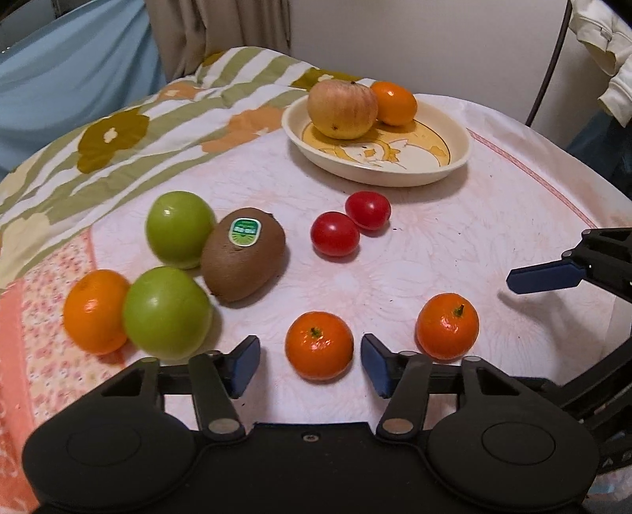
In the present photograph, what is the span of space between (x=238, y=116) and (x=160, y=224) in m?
0.645

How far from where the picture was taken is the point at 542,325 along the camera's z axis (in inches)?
6.66

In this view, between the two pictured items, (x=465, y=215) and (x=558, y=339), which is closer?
(x=558, y=339)

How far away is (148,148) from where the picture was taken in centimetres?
61.4

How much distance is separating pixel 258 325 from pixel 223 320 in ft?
0.078

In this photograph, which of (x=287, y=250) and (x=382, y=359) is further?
(x=287, y=250)

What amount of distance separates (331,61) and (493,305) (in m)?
1.309

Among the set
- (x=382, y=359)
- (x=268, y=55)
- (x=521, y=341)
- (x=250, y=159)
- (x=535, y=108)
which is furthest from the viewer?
(x=268, y=55)

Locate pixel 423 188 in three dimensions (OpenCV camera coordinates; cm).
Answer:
(10.4, -8.0, 24.9)

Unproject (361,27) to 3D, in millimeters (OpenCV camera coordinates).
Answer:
(196, -958, 823)

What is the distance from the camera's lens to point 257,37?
104.2 cm

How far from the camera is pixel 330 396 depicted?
154 millimetres

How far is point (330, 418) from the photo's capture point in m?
0.147

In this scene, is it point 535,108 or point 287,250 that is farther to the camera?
point 535,108

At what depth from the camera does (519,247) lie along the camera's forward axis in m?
0.211

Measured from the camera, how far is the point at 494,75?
61.1cm

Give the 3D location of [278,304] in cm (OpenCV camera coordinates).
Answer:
(-2.1, 1.8, 18.8)

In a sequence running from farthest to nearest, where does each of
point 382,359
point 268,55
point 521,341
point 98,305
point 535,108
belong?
point 268,55 > point 535,108 > point 521,341 > point 98,305 > point 382,359

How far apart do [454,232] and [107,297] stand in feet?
0.842

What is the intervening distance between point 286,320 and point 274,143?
20.9 centimetres

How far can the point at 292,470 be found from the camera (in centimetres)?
4.6

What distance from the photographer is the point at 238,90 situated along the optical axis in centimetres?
71.5

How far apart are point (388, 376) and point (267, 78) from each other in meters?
1.057
